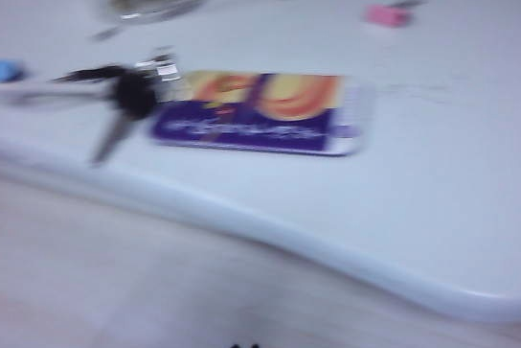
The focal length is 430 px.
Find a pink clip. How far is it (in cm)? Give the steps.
Location: (386, 15)
Endpoints: (366, 13), (408, 18)
Size in pixels = √((408 − 366)² + (18 − 13)²) = 42 px
Real size ≈ 3.0 cm
Depth = focal length × real size / size in pixels = 430 × 3.0 / 42 = 30.7 cm
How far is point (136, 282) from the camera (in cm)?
23.8
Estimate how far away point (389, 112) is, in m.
0.23
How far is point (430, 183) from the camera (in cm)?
19.5
